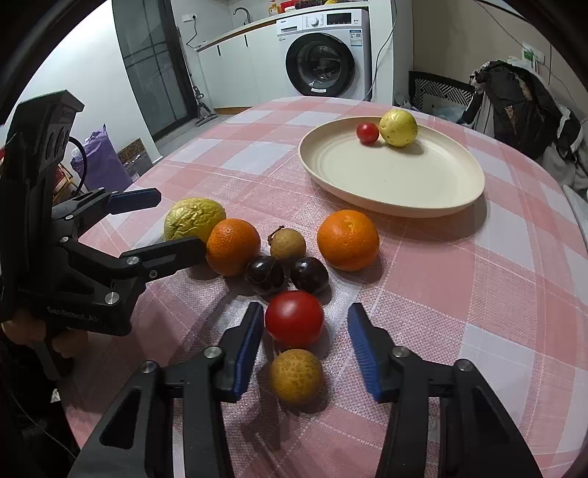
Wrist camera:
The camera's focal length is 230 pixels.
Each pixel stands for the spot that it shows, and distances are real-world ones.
Question: how far between the point at [475, 327] and the point at [369, 363]
Roughly is fine.
Answer: 89 mm

Question: Estimate depth: the point at [222, 234]. Roughly is fine.
Answer: 130 mm

Question: What distance is the point at [152, 325] from the camera at? Roughly is fine.
Answer: 135 mm

Question: Tell me the distance between the camera and the point at [369, 363]. Roughly is fine.
Answer: 76 mm

Question: depth of the point at [475, 327]
Roughly is fine.
Answer: 107 mm

Question: Compared with the point at [333, 432], is the point at [432, 111] closer to the camera? Yes or no?
Answer: no

Question: What's the range from the camera to the point at [178, 392]? Roughly is fine.
Answer: 61 mm

